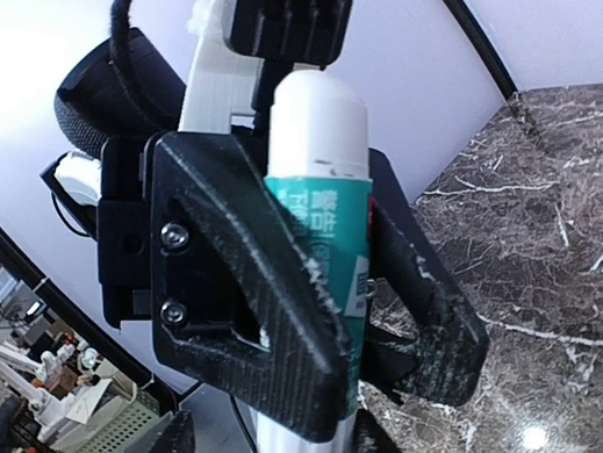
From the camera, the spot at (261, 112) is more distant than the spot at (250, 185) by 4.7 centimetres.
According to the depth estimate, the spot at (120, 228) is 11.1 centimetres from the camera.
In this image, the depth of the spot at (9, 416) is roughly 213.7 centimetres.
